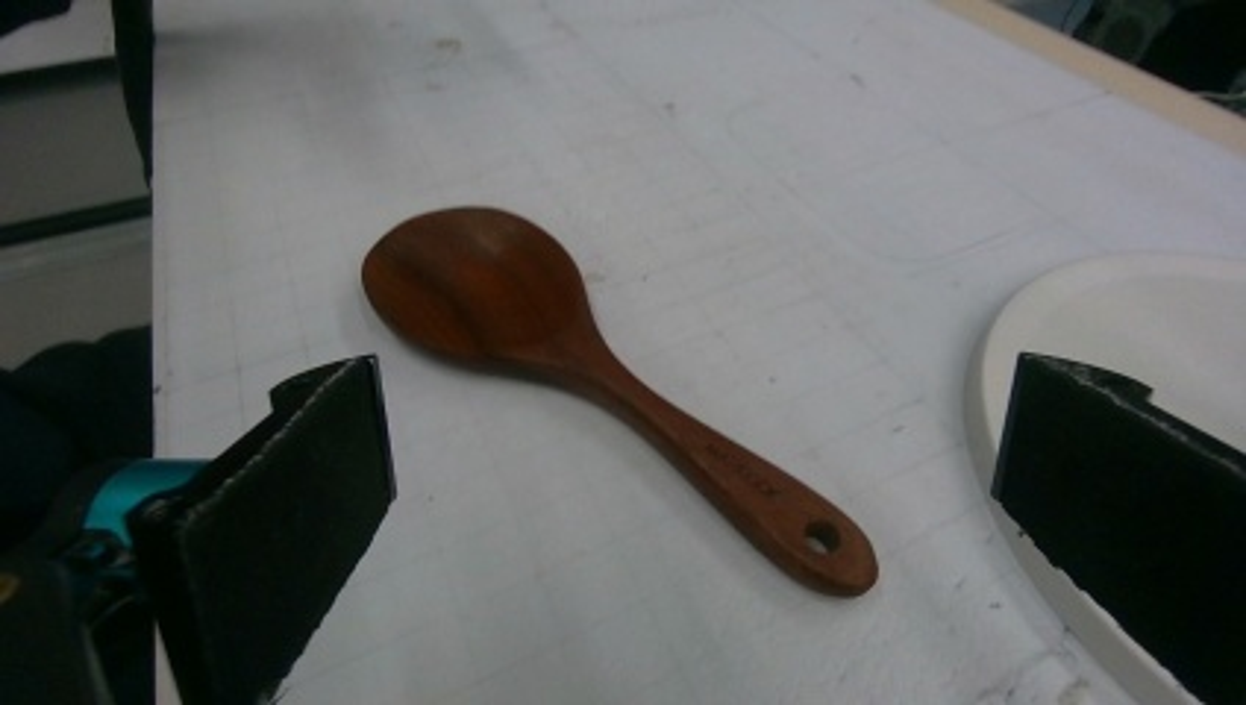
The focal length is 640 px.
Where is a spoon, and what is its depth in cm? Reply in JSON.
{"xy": [474, 283], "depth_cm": 23.9}
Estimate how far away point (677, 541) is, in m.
0.187
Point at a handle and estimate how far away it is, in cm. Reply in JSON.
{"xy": [786, 518], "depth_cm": 17.8}
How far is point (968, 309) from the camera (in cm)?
24.9
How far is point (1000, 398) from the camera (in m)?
0.208
